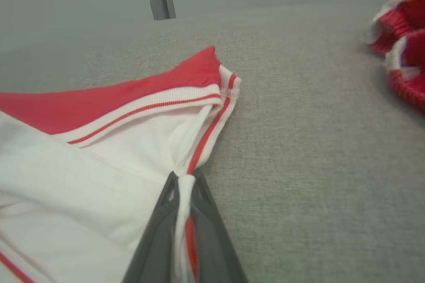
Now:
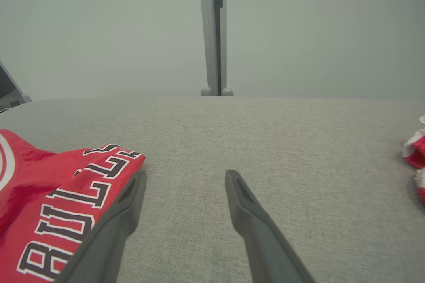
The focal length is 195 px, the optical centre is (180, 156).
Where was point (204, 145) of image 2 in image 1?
[117, 69]
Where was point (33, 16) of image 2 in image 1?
out of view
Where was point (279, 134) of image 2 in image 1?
[216, 43]
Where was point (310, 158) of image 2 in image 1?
[249, 62]
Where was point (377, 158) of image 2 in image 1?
[335, 52]
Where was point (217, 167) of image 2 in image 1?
hidden
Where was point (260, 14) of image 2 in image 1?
out of view
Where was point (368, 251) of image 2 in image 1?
[319, 164]
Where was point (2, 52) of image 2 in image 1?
out of view
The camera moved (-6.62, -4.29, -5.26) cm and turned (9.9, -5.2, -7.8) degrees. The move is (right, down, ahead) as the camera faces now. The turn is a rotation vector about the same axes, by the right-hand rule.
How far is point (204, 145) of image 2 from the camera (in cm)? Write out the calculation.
Match in image 1: (117, 69)
Lens distortion: small
Corrected for the turn = (117, 69) rotated by (-9.9, 5.2, 7.8) degrees = (148, 102)
Disparity in x = 148 - 204 = -56 px
Pixels from centre = 148 - 180 = -32 px
Depth = (focal length * move right - pixels from centre * move ahead) / disparity = (195 * (-6.62) - (-32) * (-5.26)) / (-56) = (-1290.9 - 168.32) / (-56) = -1459.22 / (-56) = 26.1 cm
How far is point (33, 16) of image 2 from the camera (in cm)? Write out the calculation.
Match in image 1: out of view, so can't triangulate
Estimated depth ~ 71.0 cm
